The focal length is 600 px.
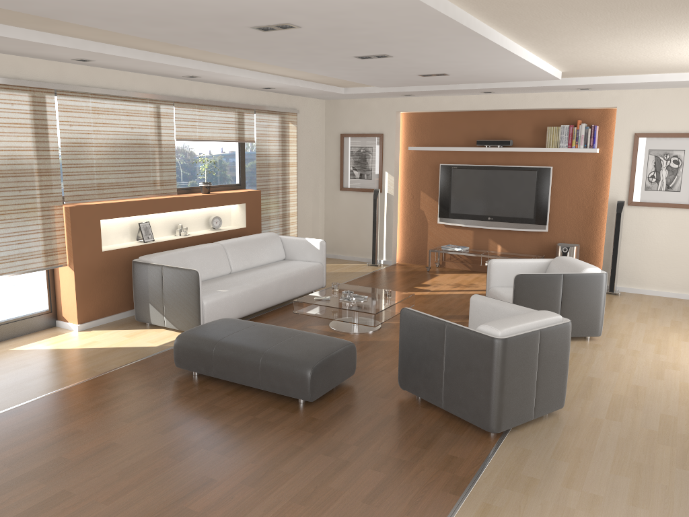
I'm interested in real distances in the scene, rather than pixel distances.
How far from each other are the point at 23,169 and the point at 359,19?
3.42m

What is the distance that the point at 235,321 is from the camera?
4953mm

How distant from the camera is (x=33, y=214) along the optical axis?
17.5 ft

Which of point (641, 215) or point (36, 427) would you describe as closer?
point (36, 427)

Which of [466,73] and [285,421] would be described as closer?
[285,421]

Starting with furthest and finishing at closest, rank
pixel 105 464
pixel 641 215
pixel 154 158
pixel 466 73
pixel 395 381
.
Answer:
pixel 641 215
pixel 154 158
pixel 466 73
pixel 395 381
pixel 105 464

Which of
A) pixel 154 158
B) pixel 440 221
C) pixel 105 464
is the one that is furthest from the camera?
pixel 440 221

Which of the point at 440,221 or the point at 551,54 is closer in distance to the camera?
the point at 551,54

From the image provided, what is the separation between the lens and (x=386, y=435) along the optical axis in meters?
3.75

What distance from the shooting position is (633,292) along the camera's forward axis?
24.9ft

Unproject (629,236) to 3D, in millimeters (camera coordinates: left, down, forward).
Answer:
(-3594, -276, 7525)

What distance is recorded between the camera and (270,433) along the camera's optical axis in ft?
12.3

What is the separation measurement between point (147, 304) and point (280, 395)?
7.10ft

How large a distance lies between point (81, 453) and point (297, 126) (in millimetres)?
6164

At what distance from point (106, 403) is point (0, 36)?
8.79 ft

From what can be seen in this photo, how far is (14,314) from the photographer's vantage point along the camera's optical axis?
5560mm

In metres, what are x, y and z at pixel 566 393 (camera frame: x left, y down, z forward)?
(-1.64, 1.00, 4.42)

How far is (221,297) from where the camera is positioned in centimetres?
574

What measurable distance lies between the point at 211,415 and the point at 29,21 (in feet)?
9.70

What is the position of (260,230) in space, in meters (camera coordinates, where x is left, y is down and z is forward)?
(1.15, -0.38, 8.11)

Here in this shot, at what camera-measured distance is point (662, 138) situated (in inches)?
283

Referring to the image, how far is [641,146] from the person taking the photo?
7297mm

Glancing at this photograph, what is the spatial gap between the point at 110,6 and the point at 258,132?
4773 millimetres
